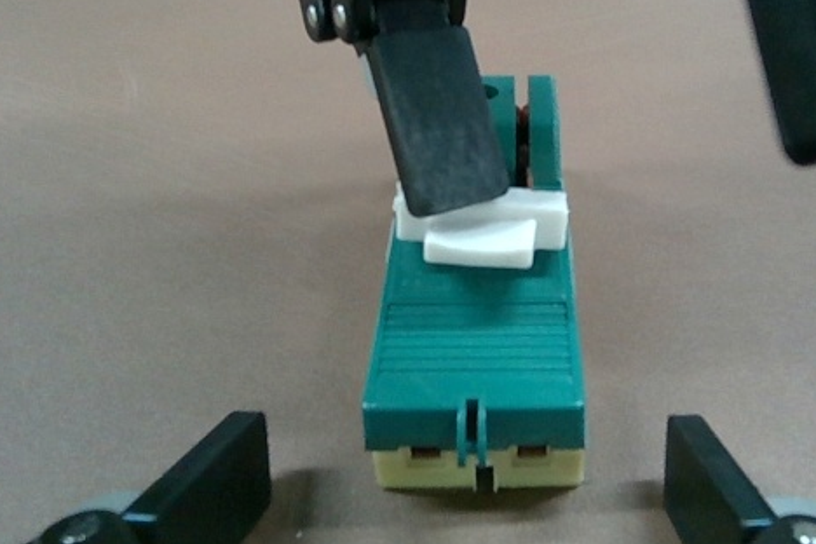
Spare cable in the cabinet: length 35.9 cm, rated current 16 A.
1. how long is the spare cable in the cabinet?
The spare cable is 35.9 cm long.
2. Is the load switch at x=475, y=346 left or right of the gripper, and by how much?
0.3 centimetres to the right
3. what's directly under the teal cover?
A cream-coloured base is under the teal cover.
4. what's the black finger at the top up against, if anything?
It looks to be up against the white plastic handle.
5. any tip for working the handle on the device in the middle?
Push gently, keep the body steady.
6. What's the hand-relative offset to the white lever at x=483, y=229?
0.4 centimetres to the right, 5.6 centimetres up, 1.1 centimetres back
